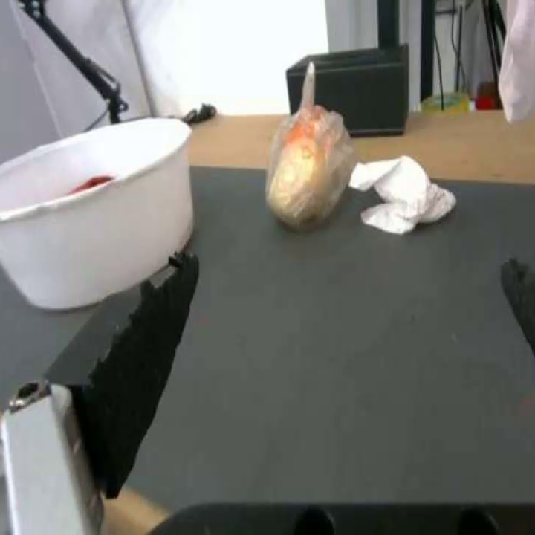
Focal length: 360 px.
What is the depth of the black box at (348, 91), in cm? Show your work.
Physical size ~ 20.0 cm
Opposite edges: (289, 94), (407, 89)
Size in pixels = sqrt((407 - 289)**2 + (94 - 89)**2) = 118 px
Distance = focal length * physical size / size in pixels = 360 * 20.0 / 118 = 61.0 cm
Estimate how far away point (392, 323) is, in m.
0.284
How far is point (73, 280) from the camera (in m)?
0.328
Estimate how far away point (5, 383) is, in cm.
28.8
